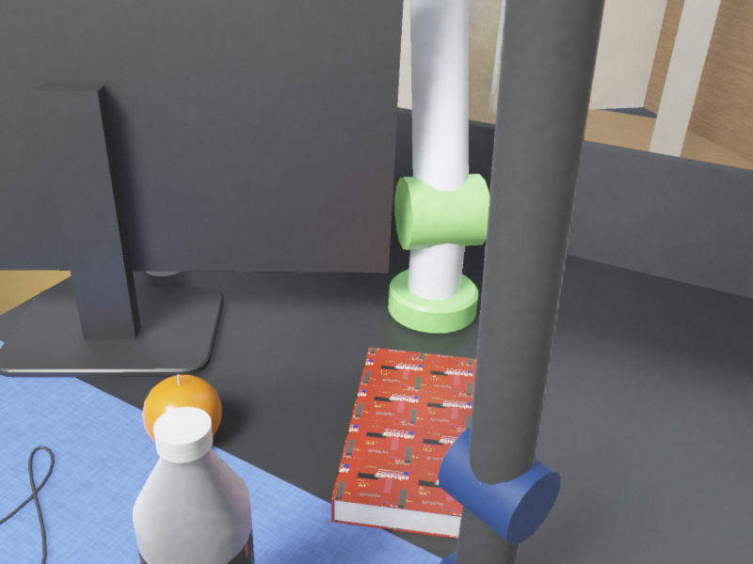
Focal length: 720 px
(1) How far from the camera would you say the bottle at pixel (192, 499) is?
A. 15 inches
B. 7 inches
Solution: A
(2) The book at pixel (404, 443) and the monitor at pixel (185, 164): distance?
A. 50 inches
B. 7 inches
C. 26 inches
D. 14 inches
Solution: D
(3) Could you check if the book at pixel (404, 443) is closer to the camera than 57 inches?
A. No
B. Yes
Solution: B
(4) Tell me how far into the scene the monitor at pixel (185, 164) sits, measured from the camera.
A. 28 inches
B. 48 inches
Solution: A
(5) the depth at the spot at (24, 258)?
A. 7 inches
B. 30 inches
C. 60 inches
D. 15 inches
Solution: B
